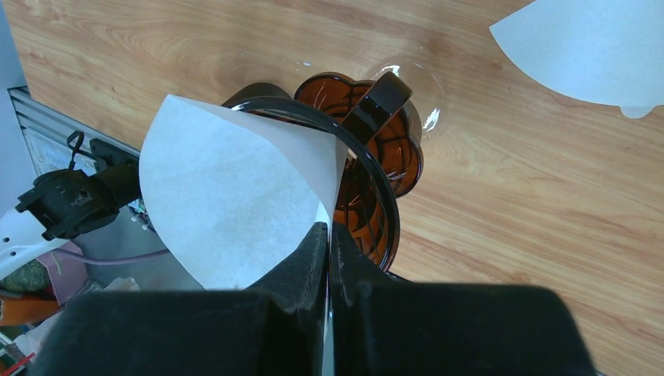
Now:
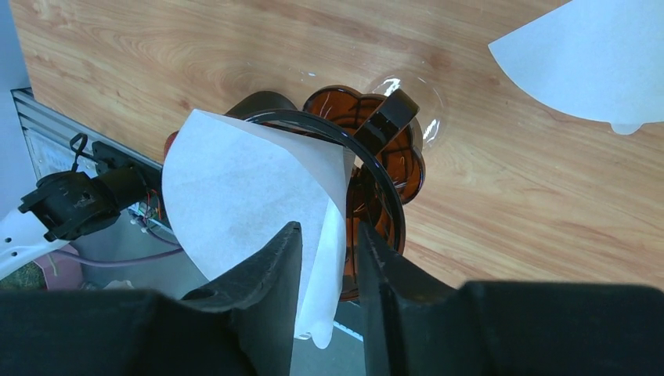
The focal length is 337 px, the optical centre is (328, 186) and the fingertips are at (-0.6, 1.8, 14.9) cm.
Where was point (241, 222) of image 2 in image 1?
[229, 217]
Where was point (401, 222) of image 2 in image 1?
[394, 215]
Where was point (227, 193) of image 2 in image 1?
[212, 187]
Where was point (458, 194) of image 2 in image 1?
[460, 185]
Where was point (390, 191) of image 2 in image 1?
[382, 182]
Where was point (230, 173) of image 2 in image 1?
[215, 166]
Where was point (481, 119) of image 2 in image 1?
[483, 106]
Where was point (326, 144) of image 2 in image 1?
[318, 133]
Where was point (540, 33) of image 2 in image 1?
[545, 12]
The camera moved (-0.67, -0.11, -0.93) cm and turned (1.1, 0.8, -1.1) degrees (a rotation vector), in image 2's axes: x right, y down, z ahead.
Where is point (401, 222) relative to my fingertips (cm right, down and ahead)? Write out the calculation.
Same point in image 1: (394, 215)
Lens distortion: small
Without the rotation = (394, 215) rotated by (-1.1, -0.8, 1.1) degrees = (389, 223)
Shift in x = 389 - 401 = -12 px
Pixels from centre = 389 - 328 = 61 px
Depth = (focal length * move right - pixels from centre * move ahead) / shift = (337 * (-0.67) - 61 * (-0.93)) / (-12) = (-225.79 - (-56.73)) / (-12) = -169.06 / (-12) = 14.1 cm
Right of the camera = (x - centre x) * depth / focal length = (401 - 328) * 14.1 / 337 = 3.1 cm
Down from the camera = (y - centre y) * depth / focal length = (222 - 186) * 14.1 / 337 = 1.5 cm
From the fingertips = (right, down, depth) - fingertips = (3.1, 1.5, 14.1) - (-0.6, 1.8, 14.9) = (3.7, -0.3, -0.8) cm
If I closed now, would that point be between the fingertips? maybe
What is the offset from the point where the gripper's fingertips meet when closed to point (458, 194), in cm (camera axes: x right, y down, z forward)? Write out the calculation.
Same point in image 1: (460, 185)
Lens distortion: small
Without the rotation = (460, 185) rotated by (-1.1, -0.8, 1.1) degrees = (455, 194)
Shift in x = 455 - 458 = -3 px, too small to triangulate
Depth by eye ≈ 34.5 cm
Right of the camera = (x - centre x) * depth / focal length = (458 - 328) * 34.5 / 337 = 13.3 cm
Down from the camera = (y - centre y) * depth / focal length = (194 - 186) * 34.5 / 337 = 0.8 cm
From the fingertips = (right, down, depth) - fingertips = (13.3, 0.8, 34.5) - (-0.6, 1.8, 14.9) = (13.9, -1.0, 19.6) cm
If I closed now, would that point be between the fingertips? no
